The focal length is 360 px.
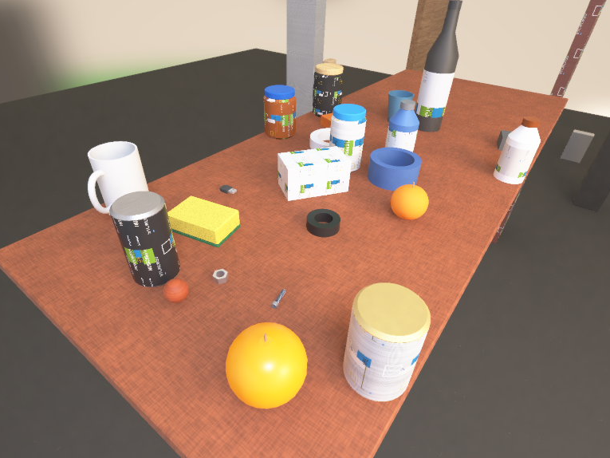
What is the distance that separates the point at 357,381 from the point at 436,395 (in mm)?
1199

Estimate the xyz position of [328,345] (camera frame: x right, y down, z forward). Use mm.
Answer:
(28, 142, 441)

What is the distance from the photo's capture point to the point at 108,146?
62.3 centimetres

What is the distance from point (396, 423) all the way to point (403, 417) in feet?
0.119

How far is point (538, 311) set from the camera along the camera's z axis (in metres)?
1.738

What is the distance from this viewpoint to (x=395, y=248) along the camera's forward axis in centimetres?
59.4

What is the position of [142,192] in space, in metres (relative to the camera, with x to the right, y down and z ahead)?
(-0.215, -0.048, 0.479)

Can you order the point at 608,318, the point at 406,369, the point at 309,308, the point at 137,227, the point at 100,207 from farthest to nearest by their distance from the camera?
1. the point at 608,318
2. the point at 100,207
3. the point at 309,308
4. the point at 137,227
5. the point at 406,369

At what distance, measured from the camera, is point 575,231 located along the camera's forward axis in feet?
7.434

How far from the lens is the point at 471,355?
60.36 inches

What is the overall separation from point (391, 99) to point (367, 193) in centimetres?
40.5

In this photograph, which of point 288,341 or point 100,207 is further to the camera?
point 100,207

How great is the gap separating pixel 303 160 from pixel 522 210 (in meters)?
2.282

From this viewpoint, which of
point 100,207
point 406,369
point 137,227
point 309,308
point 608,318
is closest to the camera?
point 406,369

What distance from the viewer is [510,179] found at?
2.537 ft

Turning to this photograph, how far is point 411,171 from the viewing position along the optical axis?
720 millimetres

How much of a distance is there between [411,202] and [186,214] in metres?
0.377

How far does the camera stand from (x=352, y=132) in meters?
0.735

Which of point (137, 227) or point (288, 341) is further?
point (137, 227)

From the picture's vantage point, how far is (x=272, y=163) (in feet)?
2.692

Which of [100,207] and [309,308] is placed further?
[100,207]

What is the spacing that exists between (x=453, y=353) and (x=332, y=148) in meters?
1.200

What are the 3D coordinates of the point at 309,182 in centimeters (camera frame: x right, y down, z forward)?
(0.9, -8.8, 68.9)
